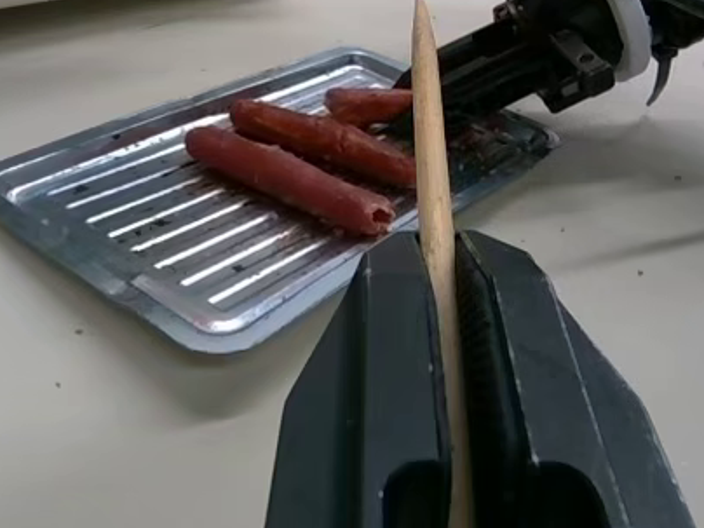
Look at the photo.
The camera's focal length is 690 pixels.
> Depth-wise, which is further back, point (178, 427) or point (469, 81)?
point (469, 81)
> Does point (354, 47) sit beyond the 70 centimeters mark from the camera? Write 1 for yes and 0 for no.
0
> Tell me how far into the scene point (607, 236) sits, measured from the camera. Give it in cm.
26.4
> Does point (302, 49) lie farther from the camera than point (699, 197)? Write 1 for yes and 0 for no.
1
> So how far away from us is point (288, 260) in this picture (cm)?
22.8
